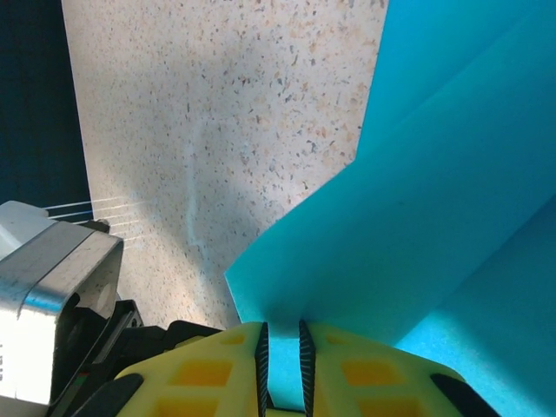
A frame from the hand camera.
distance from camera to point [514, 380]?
8.0 centimetres
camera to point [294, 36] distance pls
12.1 centimetres
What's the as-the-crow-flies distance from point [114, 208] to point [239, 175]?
31.2 centimetres
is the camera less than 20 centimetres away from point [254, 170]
Yep
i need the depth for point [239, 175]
16.8 centimetres
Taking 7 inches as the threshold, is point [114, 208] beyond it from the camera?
Yep
